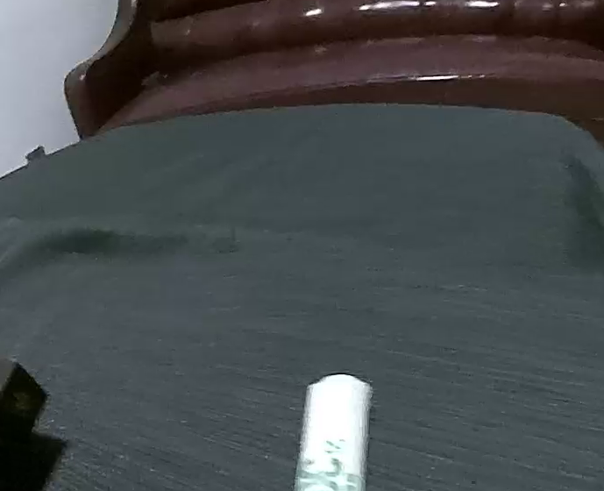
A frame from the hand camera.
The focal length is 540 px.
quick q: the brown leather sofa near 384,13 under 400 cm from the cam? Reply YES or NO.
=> YES
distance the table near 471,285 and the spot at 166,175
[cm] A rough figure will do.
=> Around 27 cm, point to point.
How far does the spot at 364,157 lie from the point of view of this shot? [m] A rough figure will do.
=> 0.37 m, roughly.
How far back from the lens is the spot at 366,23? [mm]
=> It's 1762 mm away.
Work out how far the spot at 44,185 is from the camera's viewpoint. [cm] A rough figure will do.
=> Somewhere near 47 cm.
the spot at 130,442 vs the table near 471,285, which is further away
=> The table near 471,285, by depth.
